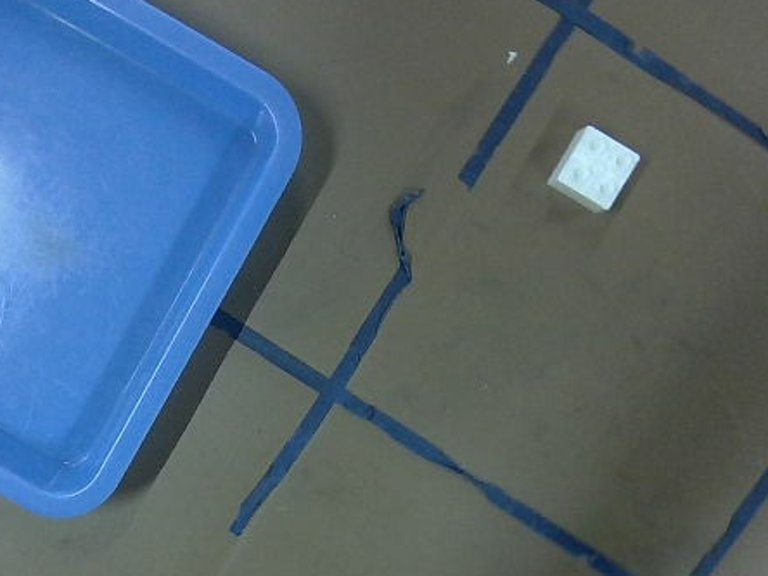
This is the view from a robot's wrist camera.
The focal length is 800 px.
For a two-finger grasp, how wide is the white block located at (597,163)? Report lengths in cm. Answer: The real-world width of the white block located at (597,163) is close to 3.4 centimetres.
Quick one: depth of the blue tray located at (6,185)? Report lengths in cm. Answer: The blue tray located at (6,185) appears at a camera distance of 44.7 centimetres.
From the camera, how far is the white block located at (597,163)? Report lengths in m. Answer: The camera sees the white block located at (597,163) at a depth of 0.414 metres.
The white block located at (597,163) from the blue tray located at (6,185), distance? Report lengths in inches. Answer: A string stretched from the white block located at (597,163) to the blue tray located at (6,185) would measure 12.6 inches.
